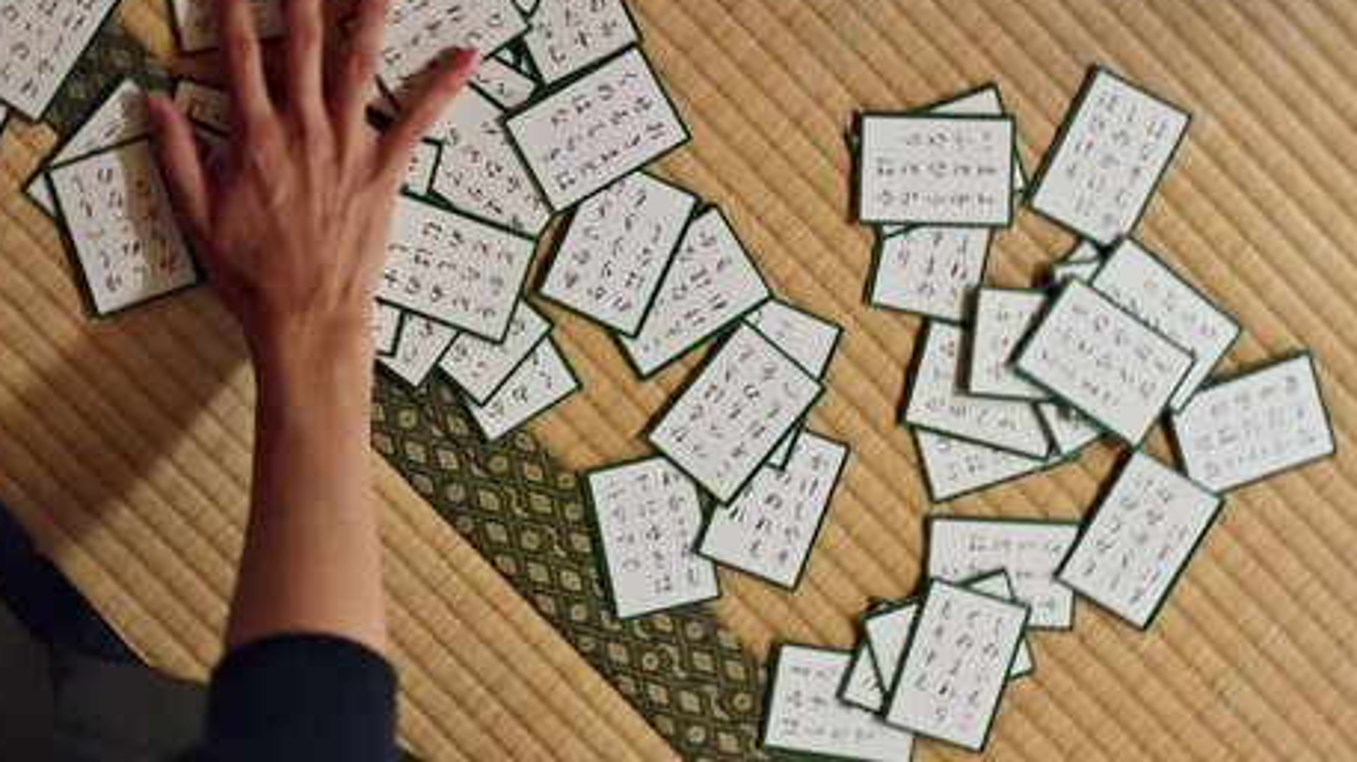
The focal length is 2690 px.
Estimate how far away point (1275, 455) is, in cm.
127.1
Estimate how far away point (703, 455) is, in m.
1.243
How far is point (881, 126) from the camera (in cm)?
123.6
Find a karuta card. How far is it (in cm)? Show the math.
Pixel: (1139, 538)
Edge pixels: (1100, 606), (1180, 475)
Size in pixels = √((1180 - 1100)² + (606 - 475)²) = 153 px
True size ≈ 7.2 cm
Depth = focal length · true size / size in pixels = 2690 · 7.2 / 153 = 126.6 cm
